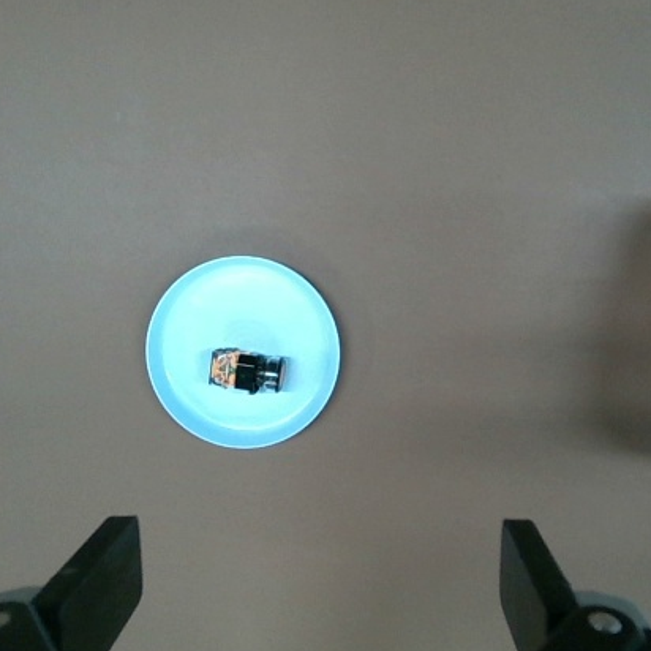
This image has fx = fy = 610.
In the gripper's frame, the blue plate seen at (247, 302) sits relative to its pointing line, up or down, at 4.2 centimetres up.
The gripper's remaining advance to be level with the tiny black orange-banded switch is 40.8 centimetres.
To reach the blue plate, the hand has to go left.
The side of the gripper that the tiny black orange-banded switch is on is the left.
The forward offset of the blue plate from the gripper's fingertips along the tool axis is 43.5 centimetres.
